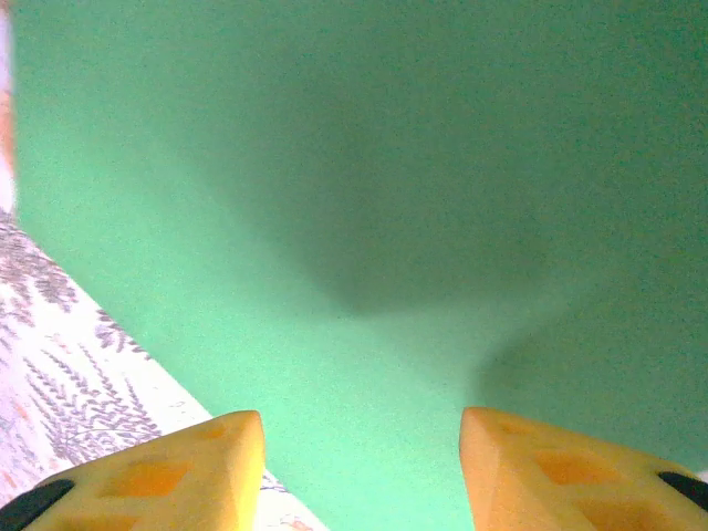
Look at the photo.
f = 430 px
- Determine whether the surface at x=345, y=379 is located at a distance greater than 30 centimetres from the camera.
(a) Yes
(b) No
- (b)
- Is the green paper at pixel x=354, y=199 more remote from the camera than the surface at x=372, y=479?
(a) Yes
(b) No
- (b)
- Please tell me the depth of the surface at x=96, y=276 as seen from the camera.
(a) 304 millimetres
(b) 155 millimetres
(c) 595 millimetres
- (b)
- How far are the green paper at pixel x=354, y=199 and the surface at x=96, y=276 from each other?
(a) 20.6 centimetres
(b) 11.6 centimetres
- (b)
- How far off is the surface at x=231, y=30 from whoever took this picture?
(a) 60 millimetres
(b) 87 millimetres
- (b)
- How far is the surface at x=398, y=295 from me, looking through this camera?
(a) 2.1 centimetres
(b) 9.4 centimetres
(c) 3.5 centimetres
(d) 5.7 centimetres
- (b)
